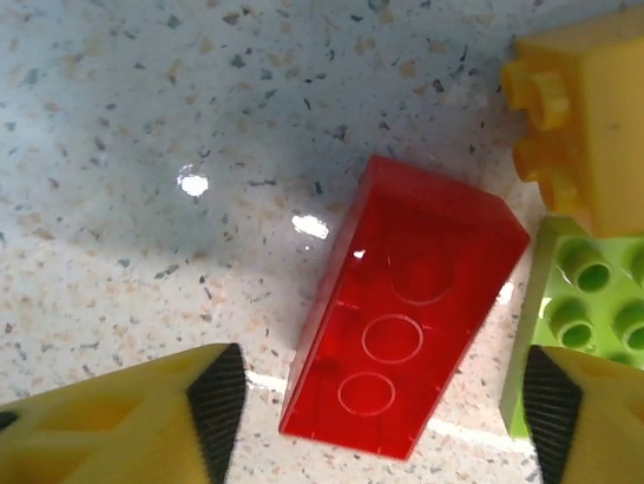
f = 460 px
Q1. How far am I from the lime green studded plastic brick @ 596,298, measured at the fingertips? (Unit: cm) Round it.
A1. about 5 centimeters

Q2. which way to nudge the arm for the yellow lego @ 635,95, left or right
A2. right

